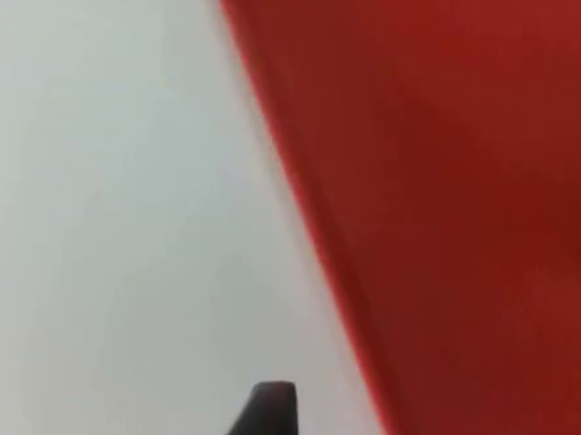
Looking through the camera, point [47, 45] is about 0.28 m away.
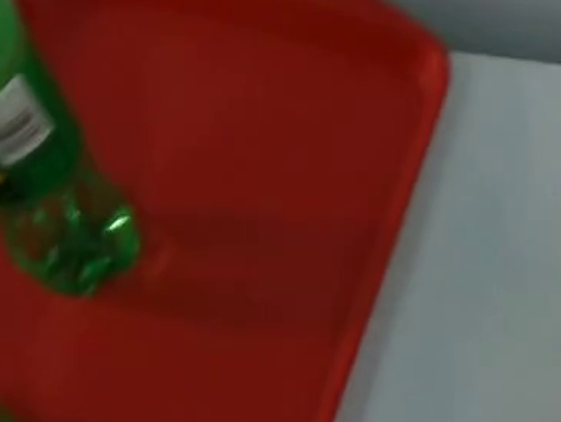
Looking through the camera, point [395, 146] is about 0.48 m away.
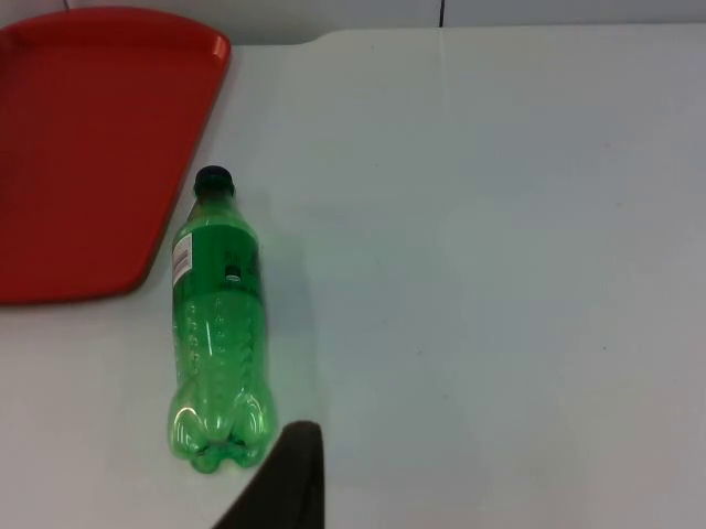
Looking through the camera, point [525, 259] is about 0.51 m away.
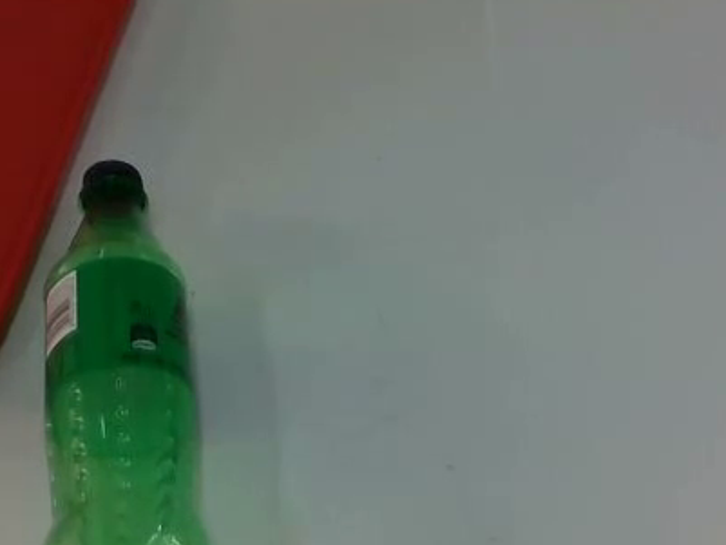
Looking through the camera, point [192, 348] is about 0.50 m away.
